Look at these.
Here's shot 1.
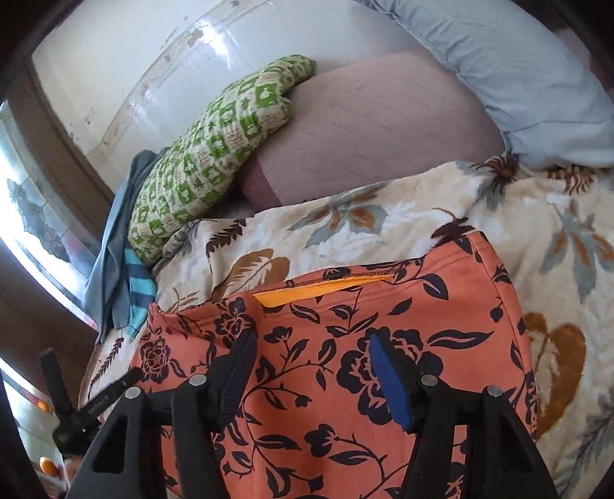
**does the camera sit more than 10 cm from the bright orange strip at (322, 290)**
Yes.

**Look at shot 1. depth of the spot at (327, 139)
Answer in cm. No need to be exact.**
36 cm.

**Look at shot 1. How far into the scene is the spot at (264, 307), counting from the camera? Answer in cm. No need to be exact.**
25 cm.

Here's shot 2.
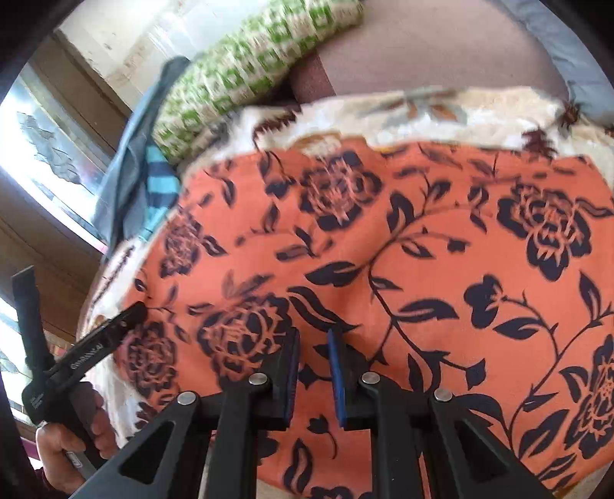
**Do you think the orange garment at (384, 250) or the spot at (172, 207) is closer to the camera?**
The orange garment at (384, 250).

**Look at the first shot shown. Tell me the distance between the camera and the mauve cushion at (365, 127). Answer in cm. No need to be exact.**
33 cm.

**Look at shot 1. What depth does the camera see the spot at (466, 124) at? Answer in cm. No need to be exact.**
26 cm.

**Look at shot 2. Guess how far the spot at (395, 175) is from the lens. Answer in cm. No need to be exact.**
16 cm.

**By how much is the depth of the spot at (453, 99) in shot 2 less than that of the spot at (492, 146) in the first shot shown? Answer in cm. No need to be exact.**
6 cm.

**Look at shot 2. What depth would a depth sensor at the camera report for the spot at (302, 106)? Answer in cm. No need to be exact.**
33 cm.

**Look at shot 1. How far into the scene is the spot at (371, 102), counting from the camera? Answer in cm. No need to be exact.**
31 cm.

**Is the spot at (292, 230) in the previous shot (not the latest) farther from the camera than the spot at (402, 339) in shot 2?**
Yes.

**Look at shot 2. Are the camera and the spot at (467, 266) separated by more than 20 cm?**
No.

